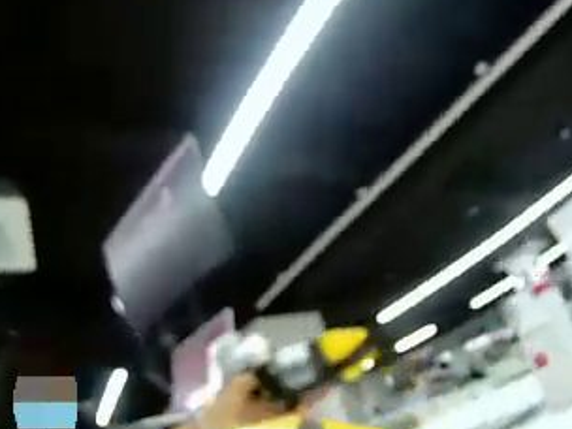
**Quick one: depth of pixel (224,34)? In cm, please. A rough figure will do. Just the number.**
219

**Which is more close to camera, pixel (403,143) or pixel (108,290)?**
pixel (403,143)

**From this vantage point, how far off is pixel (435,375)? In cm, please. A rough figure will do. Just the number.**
468

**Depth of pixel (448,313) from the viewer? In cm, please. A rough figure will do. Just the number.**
553

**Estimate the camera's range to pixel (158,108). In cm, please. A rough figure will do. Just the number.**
247

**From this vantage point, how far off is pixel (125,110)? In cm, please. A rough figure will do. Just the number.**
240

